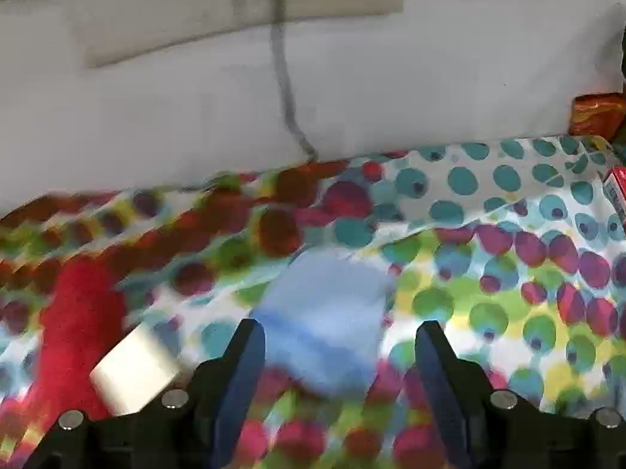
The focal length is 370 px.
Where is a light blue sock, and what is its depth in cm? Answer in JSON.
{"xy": [322, 325], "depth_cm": 14.4}
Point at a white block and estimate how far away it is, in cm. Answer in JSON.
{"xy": [135, 373], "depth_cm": 10.4}
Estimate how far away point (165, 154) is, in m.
0.198
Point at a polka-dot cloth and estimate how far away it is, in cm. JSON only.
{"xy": [496, 295], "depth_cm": 18.9}
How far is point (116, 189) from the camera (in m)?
0.205
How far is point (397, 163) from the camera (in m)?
0.237
